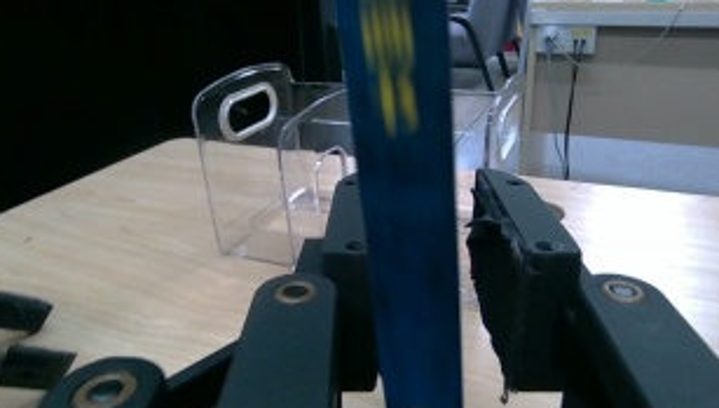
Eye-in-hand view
Q1. Report the depth value at point (83,200).
[A] 305 millimeters
[B] 602 millimeters
A1. B

Q2. What's the z-distance of the office chair at (495,10) from the camera?
[A] 3319 millimeters
[B] 20786 millimeters
[C] 6117 millimeters
[D] 11276 millimeters
A2. A

Q3. Relative to the camera, is point (242,38) farther off than point (326,146)?
[A] No
[B] Yes
A3. B

Q4. What's the distance to point (692,207) from the camera position?
[A] 1003 millimeters
[B] 481 millimeters
A4. B

Q5. What distance is point (40,289) from the camera at?
[A] 273 millimeters
[B] 444 millimeters
[C] 168 millimeters
A5. B

Q6. Identify whichever of point (701,266) and point (331,69) lies farther from the camera.
[A] point (701,266)
[B] point (331,69)
A6. B

Q7. Give the 3D distance separating the office chair at (495,10) and point (692,207).
[A] 3178 millimeters
[B] 13977 millimeters
[C] 6665 millimeters
A7. A

